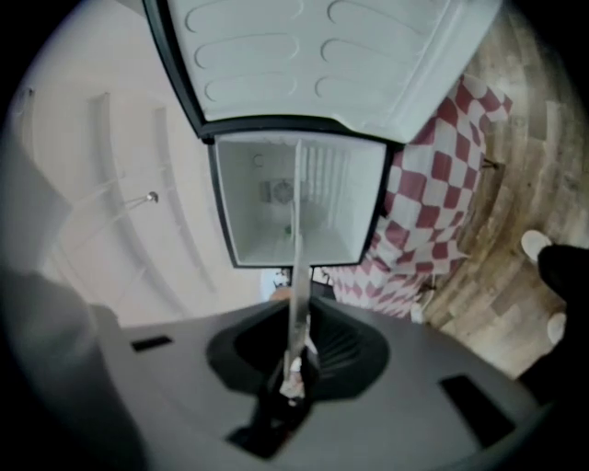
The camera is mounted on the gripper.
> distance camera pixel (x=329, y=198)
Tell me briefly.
55.6 centimeters, roughly.
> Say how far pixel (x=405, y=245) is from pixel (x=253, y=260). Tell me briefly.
Estimated: 46.3 centimeters.
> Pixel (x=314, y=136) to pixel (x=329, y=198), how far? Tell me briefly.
Straight line: 30.5 centimeters.
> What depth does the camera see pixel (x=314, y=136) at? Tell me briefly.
That's 27.7 centimeters.
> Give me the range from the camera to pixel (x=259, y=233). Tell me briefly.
57.7 centimeters.
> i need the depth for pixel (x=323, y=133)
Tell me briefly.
It's about 25.5 centimeters away.
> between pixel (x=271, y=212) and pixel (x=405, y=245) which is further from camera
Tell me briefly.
That would be pixel (x=271, y=212).
